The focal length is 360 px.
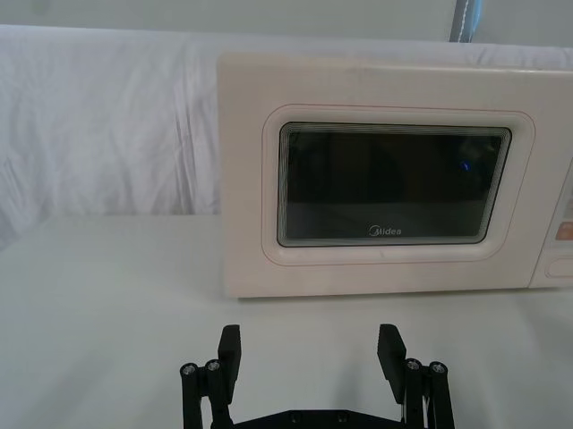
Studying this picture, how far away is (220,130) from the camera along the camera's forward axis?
0.307 meters

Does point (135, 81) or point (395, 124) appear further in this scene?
point (135, 81)

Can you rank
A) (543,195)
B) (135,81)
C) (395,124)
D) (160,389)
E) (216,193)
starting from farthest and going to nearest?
(216,193) → (135,81) → (543,195) → (395,124) → (160,389)

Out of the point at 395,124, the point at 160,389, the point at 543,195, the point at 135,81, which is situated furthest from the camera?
the point at 135,81

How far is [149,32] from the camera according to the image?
0.598 metres

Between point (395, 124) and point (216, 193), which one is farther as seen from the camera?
point (216, 193)

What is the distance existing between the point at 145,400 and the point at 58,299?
0.636 ft

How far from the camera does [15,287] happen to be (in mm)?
420

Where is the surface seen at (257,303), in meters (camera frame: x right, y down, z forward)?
(-0.036, 0.100, 0.399)

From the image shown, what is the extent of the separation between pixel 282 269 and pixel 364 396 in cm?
14.1

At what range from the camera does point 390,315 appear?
1.255 ft

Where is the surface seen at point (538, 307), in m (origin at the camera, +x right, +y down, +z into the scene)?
(0.285, 0.105, 0.402)

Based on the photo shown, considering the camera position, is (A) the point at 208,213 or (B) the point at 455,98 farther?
(A) the point at 208,213

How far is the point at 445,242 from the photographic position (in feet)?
1.271

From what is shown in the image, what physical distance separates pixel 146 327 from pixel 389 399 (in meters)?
0.244

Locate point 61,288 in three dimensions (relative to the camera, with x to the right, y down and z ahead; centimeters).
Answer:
(-27.3, 8.8, 42.1)

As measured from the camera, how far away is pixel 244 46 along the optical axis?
24.04 inches

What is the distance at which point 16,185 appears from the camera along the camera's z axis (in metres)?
0.648

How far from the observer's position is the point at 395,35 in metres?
0.858

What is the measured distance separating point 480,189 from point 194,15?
2.422 feet

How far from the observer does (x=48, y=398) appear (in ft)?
0.940

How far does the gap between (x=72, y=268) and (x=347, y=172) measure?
376mm

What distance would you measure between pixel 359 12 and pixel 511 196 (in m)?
0.658
